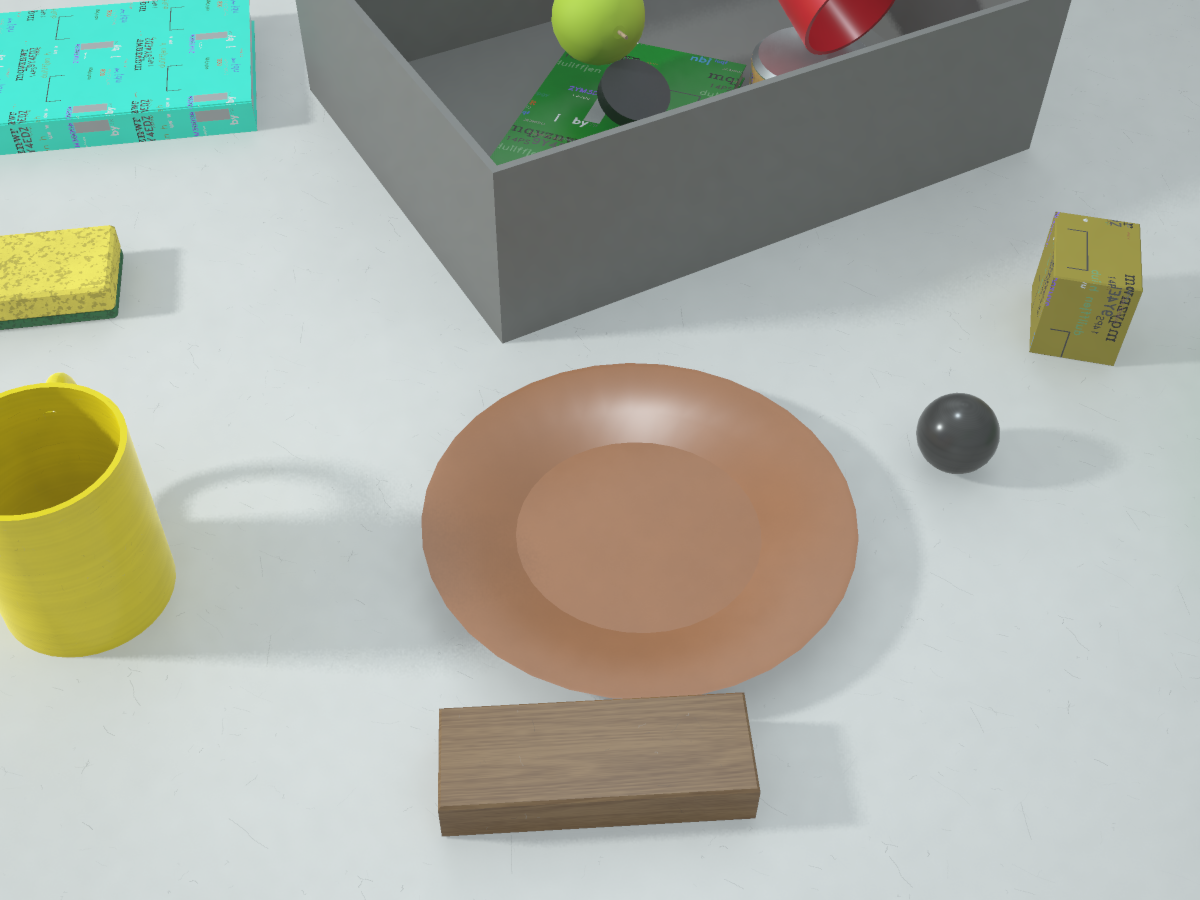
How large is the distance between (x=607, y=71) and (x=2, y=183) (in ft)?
1.32

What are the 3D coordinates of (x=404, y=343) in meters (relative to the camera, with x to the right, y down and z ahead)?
(-0.113, -0.062, 0.803)

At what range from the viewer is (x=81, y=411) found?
644 mm

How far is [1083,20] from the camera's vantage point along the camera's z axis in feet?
3.46

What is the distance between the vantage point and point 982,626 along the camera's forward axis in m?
0.67

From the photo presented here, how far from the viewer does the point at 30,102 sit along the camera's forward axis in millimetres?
924

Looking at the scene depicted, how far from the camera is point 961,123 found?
34.83 inches

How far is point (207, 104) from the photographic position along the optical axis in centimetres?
92.4

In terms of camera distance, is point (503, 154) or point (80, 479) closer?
point (80, 479)

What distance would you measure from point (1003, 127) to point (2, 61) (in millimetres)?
681

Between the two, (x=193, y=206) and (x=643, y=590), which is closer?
(x=643, y=590)

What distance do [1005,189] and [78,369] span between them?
0.59m

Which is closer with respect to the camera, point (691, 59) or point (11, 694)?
point (11, 694)

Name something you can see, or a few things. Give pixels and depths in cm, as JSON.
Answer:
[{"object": "mug", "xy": [84, 543], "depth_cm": 60.4}, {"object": "cap", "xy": [632, 91], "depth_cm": 92.0}]

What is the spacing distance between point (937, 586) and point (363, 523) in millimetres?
291

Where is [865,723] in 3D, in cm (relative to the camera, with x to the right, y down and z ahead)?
(12.1, 12.5, 63.4)

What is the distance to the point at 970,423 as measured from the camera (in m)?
0.71

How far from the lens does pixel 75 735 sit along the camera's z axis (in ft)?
2.05
